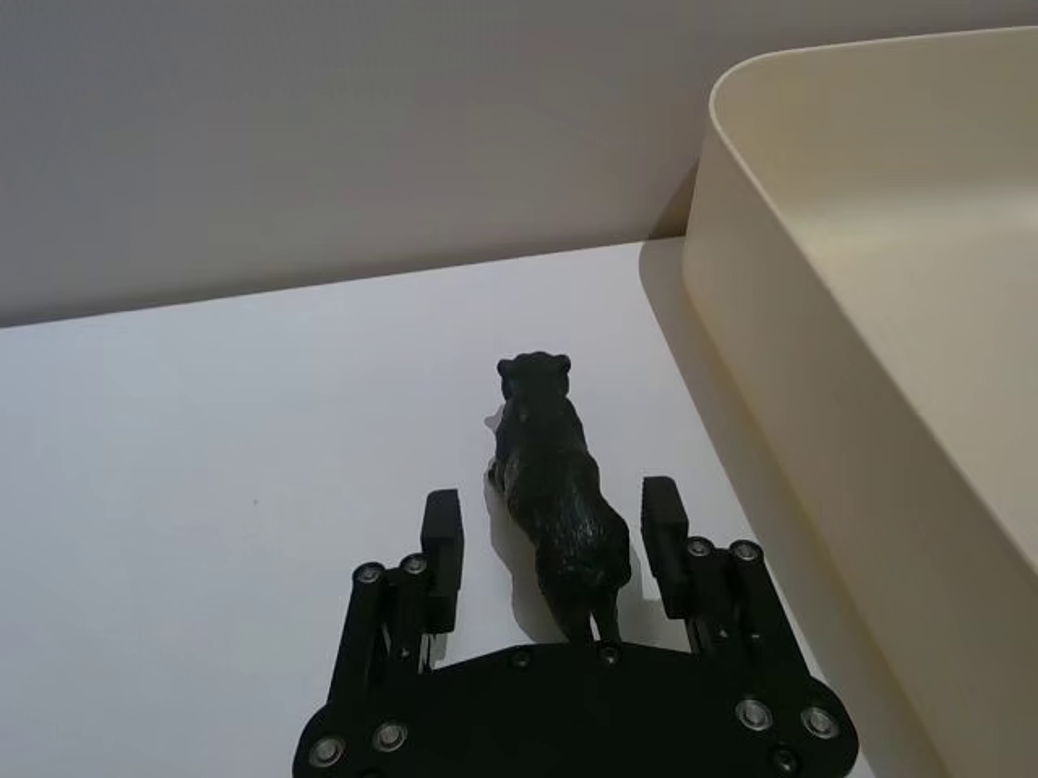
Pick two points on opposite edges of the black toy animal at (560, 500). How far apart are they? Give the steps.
Actual size: about 2.4 cm
Edge pixels: (512, 517), (598, 487)
Size in the image = sqrt((598 - 512)^2 + (517 - 487)^2) = 91 px
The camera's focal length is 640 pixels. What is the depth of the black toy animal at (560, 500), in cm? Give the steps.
Depth = focal length * actual size / size in the image = 640 * 2.4 / 91 = 16.9 cm
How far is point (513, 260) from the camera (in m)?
0.261
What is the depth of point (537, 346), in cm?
23.6
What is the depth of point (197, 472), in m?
0.195
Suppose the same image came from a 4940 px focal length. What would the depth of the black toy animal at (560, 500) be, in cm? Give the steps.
Depth = focal length * actual size / size in the image = 4940 * 2.4 / 91 = 130.3 cm
